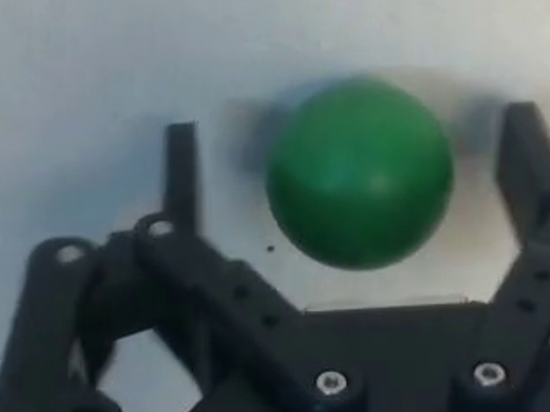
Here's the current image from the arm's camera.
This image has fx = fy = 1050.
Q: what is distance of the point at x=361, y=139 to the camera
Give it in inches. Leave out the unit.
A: 9.2
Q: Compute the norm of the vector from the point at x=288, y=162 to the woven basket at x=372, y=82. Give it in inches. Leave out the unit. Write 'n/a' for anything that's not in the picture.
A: n/a
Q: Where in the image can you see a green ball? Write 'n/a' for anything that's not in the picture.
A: x=359, y=172
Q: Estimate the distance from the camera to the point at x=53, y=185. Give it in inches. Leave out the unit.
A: 11.3
